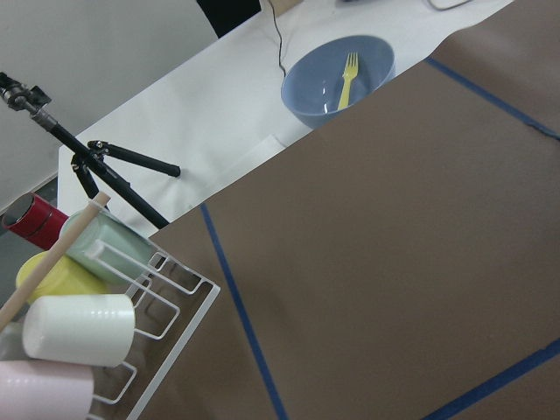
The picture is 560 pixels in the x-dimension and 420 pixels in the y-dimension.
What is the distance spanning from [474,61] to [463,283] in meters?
0.320

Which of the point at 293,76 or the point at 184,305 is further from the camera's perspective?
the point at 293,76

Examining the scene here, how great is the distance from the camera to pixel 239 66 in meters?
1.002

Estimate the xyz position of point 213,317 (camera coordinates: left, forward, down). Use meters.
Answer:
(0.082, 0.492, 0.127)

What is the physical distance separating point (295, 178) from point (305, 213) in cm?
6.7

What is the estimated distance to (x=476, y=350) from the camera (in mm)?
356

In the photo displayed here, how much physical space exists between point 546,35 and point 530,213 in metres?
0.273

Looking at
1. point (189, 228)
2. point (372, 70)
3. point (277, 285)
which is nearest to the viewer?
point (277, 285)

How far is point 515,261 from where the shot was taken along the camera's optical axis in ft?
1.259

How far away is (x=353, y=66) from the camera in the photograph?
722mm

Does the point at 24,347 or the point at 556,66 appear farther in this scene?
the point at 556,66

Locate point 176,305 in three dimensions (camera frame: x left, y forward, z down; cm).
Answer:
(13.3, 51.9, 11.9)

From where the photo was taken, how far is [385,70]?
667mm

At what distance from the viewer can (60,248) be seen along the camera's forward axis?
40.6 centimetres

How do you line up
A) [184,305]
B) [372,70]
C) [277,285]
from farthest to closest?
[372,70] > [184,305] > [277,285]

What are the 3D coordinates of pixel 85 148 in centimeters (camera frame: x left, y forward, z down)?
(32.1, 66.9, -10.5)

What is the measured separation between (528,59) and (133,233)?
53.1 centimetres

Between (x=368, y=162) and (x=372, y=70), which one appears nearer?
(x=368, y=162)

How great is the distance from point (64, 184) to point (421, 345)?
96.7 centimetres

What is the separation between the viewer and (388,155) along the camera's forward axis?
1.698ft

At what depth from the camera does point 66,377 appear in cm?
38.6

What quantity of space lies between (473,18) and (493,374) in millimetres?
661

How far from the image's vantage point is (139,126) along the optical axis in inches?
41.07
